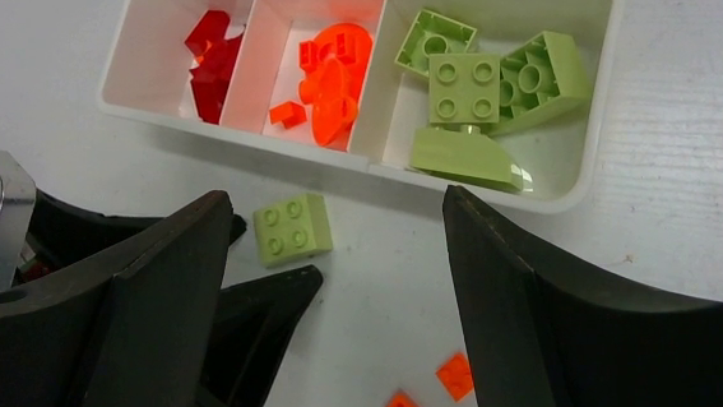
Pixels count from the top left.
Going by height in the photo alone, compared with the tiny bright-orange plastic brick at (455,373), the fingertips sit higher.
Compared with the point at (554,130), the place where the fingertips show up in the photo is lower.
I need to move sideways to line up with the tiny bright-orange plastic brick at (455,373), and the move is 53 millimeters right.
